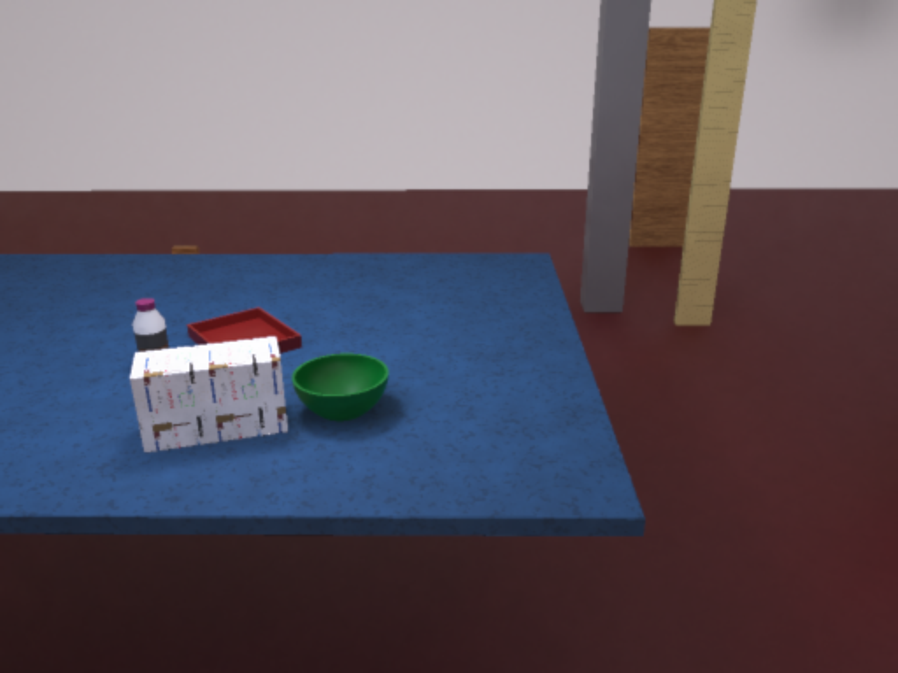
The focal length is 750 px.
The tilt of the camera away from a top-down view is 66°.
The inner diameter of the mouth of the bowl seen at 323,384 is 0.139 m.
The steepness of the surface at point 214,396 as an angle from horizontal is 90°.
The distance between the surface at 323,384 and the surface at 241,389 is 0.169 m.
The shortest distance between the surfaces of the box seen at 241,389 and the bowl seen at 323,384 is 0.016 m.
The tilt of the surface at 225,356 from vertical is 90°.
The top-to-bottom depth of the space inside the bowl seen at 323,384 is 0.058 m.
